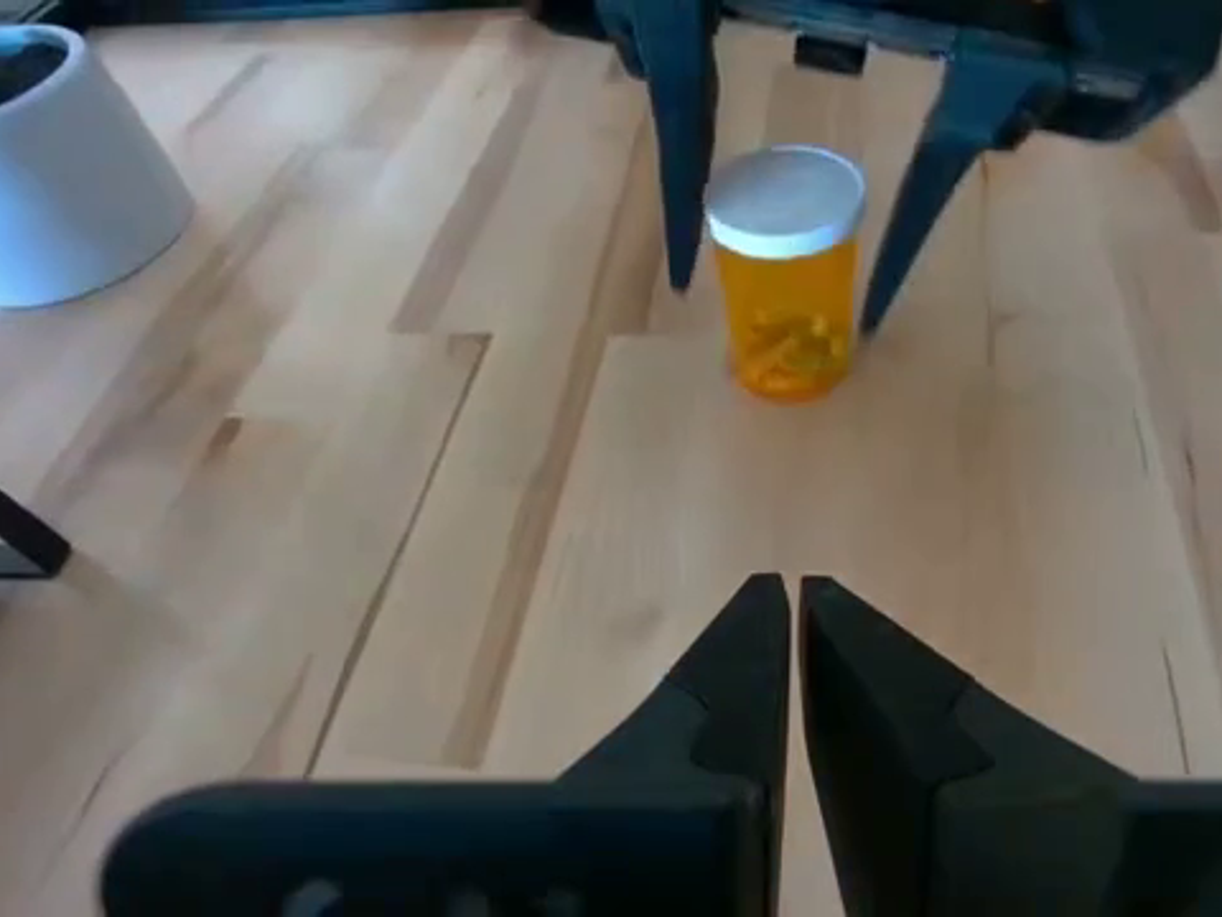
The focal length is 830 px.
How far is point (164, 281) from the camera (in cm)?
34.2
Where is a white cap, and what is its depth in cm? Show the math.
Position in the image: (787, 194)
Edge pixels: (706, 202), (864, 202)
Apparent size = 864 - 706 = 158 px
Real size ≈ 4.3 cm
Depth = focal length · real size / apparent size = 830 · 4.3 / 158 = 22.6 cm
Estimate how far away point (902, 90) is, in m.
0.38
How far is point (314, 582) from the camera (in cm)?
24.0
